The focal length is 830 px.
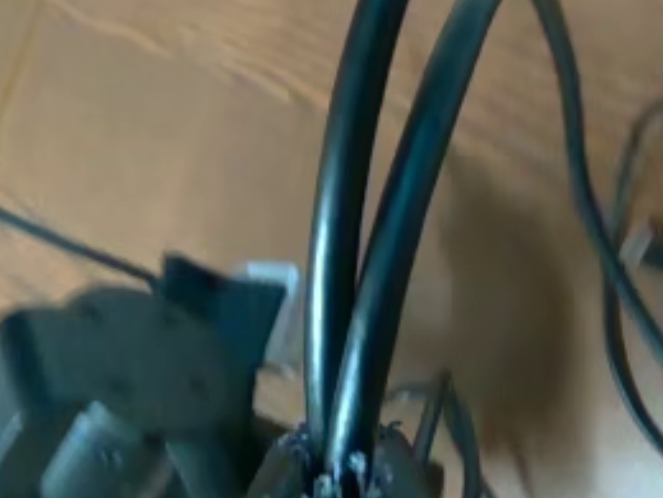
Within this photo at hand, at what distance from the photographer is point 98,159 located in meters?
0.736

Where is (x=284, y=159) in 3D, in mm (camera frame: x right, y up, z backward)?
(-32, 61, -560)

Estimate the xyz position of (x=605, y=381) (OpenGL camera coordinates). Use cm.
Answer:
(12.4, -6.0, -38.0)

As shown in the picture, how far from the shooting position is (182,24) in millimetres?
679

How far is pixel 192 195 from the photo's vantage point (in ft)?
2.056

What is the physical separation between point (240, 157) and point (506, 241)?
9.28 inches

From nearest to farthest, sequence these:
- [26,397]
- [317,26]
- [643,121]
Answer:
[26,397] < [643,121] < [317,26]

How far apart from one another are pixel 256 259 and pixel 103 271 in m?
0.195

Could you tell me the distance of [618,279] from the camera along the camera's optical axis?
0.383 m

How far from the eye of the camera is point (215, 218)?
60.1 cm

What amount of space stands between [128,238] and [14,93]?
0.327 metres

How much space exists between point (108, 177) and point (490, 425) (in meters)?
0.432

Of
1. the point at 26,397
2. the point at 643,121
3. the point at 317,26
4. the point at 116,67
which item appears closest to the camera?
the point at 26,397

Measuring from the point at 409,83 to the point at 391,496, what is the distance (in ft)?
1.426

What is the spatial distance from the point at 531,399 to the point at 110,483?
0.763ft

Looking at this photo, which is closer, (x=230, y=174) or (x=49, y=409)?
(x=49, y=409)

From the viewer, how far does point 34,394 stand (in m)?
0.218

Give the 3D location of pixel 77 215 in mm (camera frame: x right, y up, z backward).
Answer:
(-229, 31, -744)

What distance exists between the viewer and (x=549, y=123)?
0.422m

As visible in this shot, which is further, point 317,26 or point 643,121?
point 317,26

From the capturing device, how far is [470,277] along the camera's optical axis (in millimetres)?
440

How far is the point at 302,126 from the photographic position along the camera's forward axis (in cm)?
55.3
